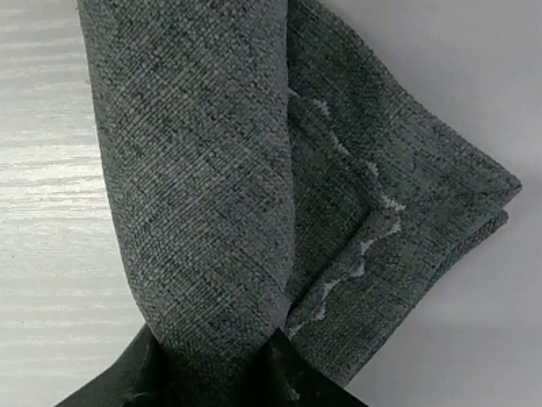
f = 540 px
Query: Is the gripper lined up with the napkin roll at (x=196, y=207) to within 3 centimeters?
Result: no
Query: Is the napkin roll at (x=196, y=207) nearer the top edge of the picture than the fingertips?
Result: yes
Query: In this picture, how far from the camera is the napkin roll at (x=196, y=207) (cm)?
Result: around 11.3 centimeters
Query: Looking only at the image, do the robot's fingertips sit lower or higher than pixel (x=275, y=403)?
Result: higher
